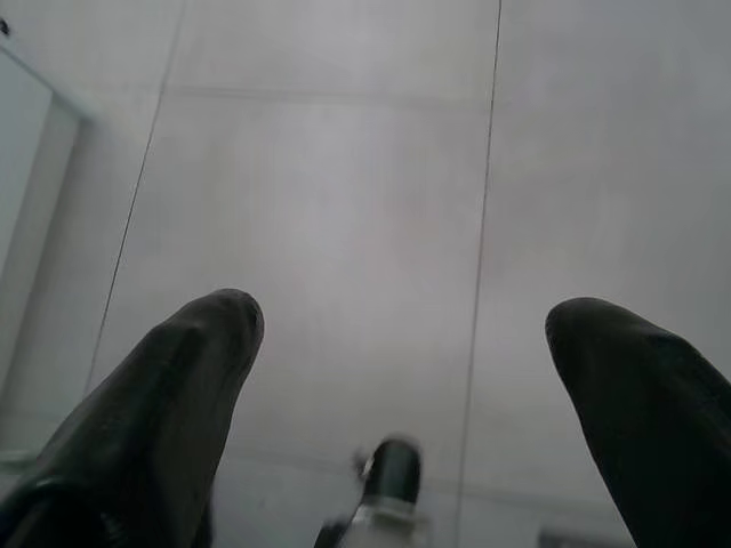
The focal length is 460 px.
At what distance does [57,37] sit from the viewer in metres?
0.855

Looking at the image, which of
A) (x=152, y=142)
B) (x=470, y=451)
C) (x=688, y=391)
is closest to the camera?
(x=688, y=391)

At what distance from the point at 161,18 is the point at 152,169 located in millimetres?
290

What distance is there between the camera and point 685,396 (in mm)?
64

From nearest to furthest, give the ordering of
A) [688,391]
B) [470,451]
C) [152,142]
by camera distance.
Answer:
[688,391]
[470,451]
[152,142]

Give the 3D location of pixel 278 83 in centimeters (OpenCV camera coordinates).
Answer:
(-15.3, -32.0, 79.1)

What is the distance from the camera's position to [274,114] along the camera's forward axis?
0.780 m

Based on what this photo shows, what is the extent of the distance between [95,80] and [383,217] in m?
0.591

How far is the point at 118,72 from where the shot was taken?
2.713ft

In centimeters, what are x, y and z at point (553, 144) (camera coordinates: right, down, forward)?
(28.5, -19.2, 70.6)

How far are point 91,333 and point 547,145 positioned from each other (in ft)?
2.557

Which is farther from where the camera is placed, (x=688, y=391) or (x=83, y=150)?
(x=83, y=150)

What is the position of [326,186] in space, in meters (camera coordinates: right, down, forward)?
(-0.065, -0.133, 0.737)

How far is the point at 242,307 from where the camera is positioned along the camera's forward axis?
100 mm

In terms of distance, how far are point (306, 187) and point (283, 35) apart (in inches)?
11.53

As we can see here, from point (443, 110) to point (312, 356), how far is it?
43.8 centimetres

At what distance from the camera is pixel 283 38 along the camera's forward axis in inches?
31.85

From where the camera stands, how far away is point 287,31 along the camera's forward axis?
31.94 inches

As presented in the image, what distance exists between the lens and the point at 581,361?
91 mm

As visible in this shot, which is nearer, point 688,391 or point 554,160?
point 688,391

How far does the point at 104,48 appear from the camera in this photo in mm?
838

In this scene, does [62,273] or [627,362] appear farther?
[62,273]

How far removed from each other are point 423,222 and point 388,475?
0.364 meters
